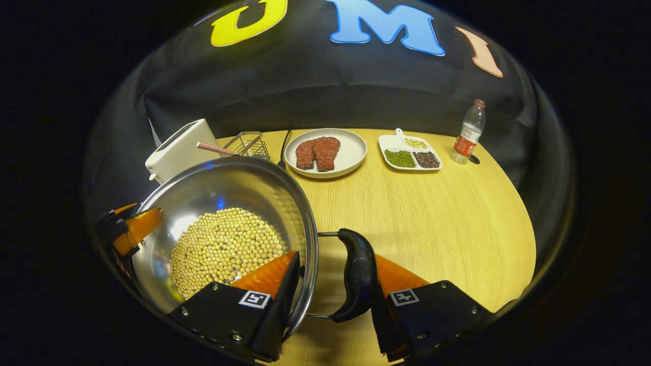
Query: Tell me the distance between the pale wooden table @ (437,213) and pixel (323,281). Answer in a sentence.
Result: The direct distance between the pale wooden table @ (437,213) and pixel (323,281) works out to 252 millimetres.
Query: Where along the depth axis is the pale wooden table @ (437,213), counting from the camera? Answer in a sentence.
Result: The distance from the camera to the pale wooden table @ (437,213) is 264 millimetres.
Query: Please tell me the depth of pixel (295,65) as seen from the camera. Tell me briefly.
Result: The image puts pixel (295,65) at a depth of 341 millimetres.
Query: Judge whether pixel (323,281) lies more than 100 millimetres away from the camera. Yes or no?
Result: yes
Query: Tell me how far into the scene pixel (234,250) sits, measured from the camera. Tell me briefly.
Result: The distance from the camera to pixel (234,250) is 174 millimetres.
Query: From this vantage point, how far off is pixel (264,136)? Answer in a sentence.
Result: Relative to the camera, pixel (264,136) sits at a depth of 519 millimetres.
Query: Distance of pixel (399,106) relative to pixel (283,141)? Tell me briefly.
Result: The straight-line distance between pixel (283,141) and pixel (399,106) is 391 millimetres.
